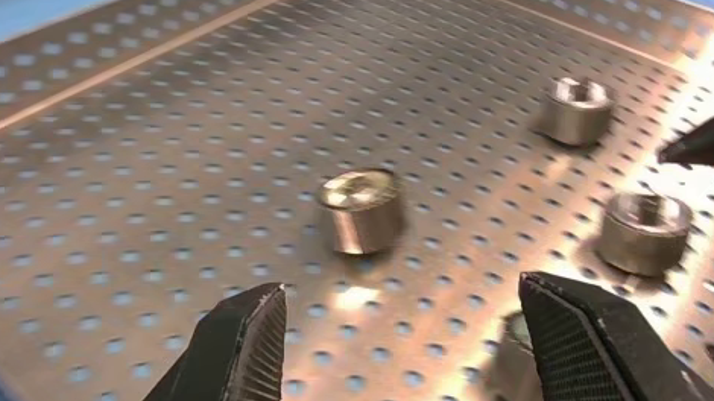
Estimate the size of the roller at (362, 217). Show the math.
True size ≈ 3.7 cm
Opposite edges: (357, 170), (367, 255)
Apparent size = √((367 - 357)² + (255 - 170)²) = 86 px
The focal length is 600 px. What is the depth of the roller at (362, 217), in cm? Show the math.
Depth = focal length × true size / apparent size = 600 × 3.7 / 86 = 25.8 cm
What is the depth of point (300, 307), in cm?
22.9
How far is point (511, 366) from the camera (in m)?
0.201
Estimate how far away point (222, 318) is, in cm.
8.5
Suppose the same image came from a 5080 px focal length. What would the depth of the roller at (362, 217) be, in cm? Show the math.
Depth = focal length × true size / apparent size = 5080 × 3.7 / 86 = 218.6 cm
